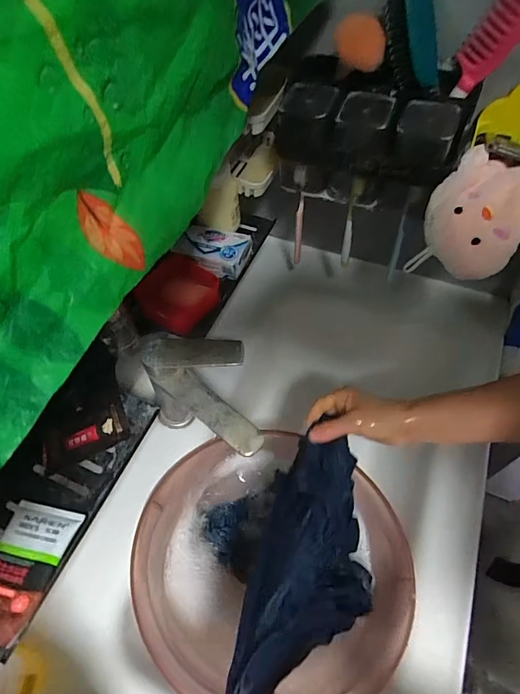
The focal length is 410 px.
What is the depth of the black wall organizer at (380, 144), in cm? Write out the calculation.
Endpoints: (275, 132), (451, 152)
Real size ≈ 22.3 cm
Apparent size = √((451 - 275)² + (152 - 132)²) = 177 px
Depth = focal length · real size / apparent size = 410 · 22.3 / 177 = 51.7 cm
